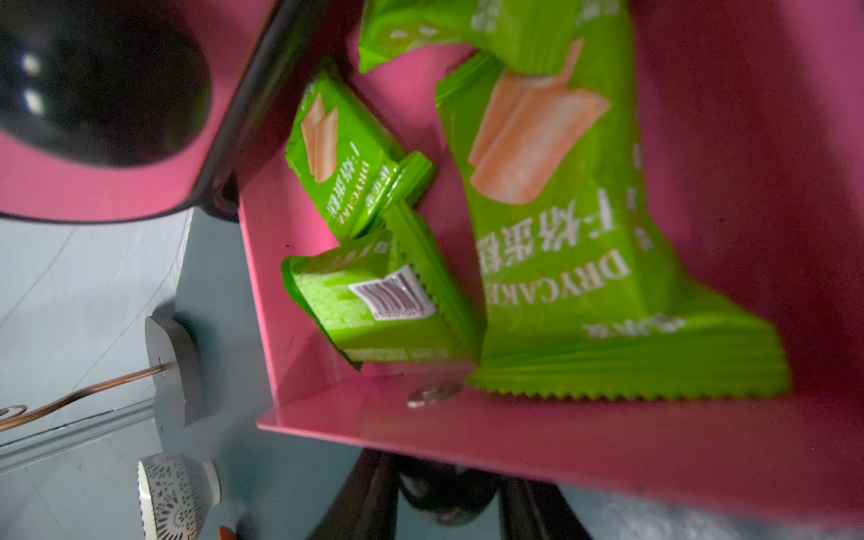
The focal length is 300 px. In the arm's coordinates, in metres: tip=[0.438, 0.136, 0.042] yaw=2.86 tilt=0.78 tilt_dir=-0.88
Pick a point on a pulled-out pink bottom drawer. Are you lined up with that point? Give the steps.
Pulled-out pink bottom drawer: pixel (751, 74)
Spot straight below the gripper: (486, 402)
Error right in the picture ≈ 0.066 m
Error up in the picture ≈ 0.091 m
Picture right, in the arm's axes = (cos(yaw), sin(yaw)) = (cos(2.86), sin(2.86)) = (-0.961, 0.278)
Picture up, in the arm's axes = (-sin(yaw), cos(yaw)) = (-0.278, -0.961)
Move = error right * picture right + error up * picture up = 0.066 * (-0.961, 0.278) + 0.091 * (-0.278, -0.961) = (-0.089, -0.069) m
Goal = tip + move = (0.438, 0.136) + (-0.089, -0.069) = (0.349, 0.067) m
Length of the move = sqrt((-0.089)^2 + (-0.069)^2) = 0.113 m
Lined up (within 0.02 m)? 0.113 >= 0.02, so no
